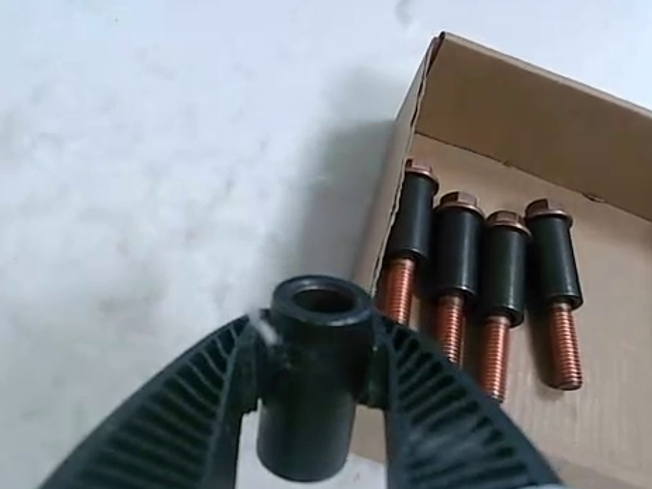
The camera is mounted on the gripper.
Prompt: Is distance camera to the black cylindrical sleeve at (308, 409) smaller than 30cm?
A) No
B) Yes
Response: B

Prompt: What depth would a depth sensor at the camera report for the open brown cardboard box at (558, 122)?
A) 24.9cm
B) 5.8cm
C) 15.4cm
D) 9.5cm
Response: A

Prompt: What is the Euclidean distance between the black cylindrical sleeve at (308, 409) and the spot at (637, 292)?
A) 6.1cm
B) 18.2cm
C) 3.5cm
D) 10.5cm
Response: B

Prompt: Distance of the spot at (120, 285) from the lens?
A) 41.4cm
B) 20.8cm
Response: B

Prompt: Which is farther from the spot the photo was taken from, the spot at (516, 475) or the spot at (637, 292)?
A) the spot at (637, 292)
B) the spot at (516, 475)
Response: A

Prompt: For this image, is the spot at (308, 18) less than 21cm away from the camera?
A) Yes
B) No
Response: B

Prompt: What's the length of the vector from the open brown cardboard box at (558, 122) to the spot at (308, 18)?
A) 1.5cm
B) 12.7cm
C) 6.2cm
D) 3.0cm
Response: B

